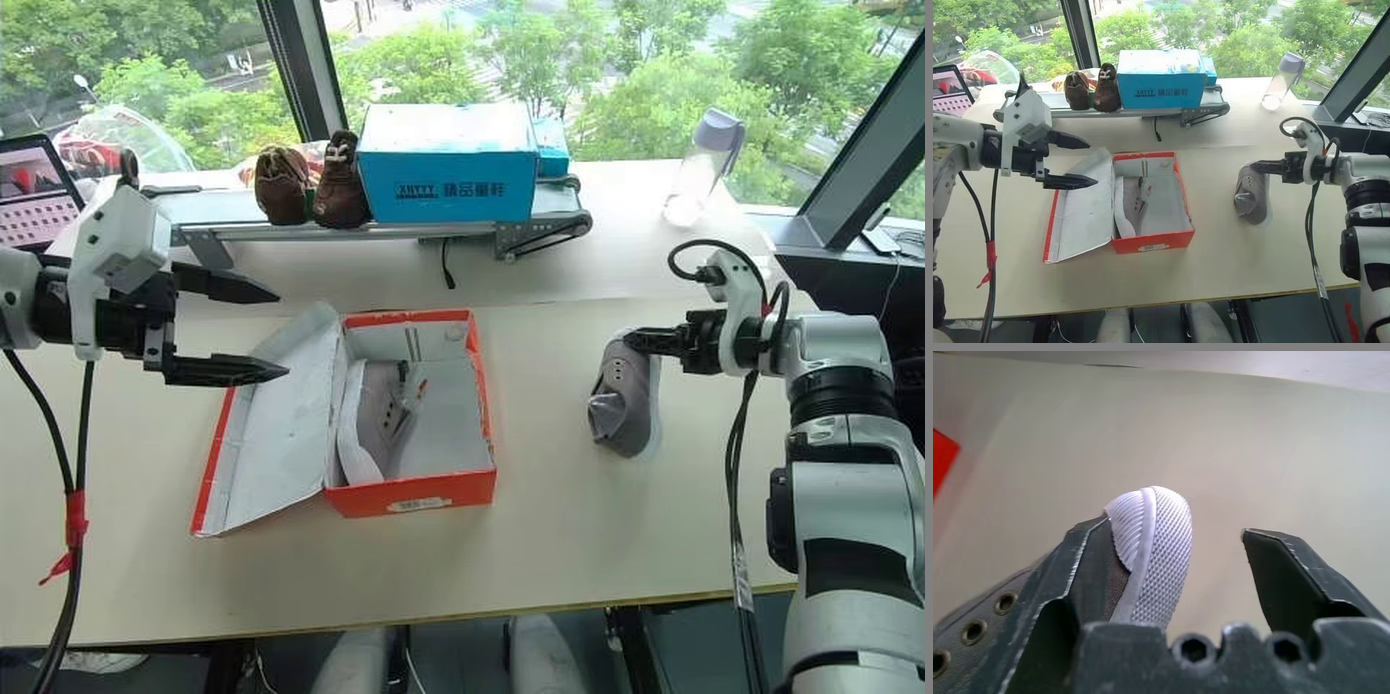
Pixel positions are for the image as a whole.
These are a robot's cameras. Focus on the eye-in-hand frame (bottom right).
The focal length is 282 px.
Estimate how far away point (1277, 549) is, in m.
0.08
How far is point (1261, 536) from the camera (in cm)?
8.9
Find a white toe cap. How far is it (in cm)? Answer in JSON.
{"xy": [1153, 544], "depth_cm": 9.7}
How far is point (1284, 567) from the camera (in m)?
0.07
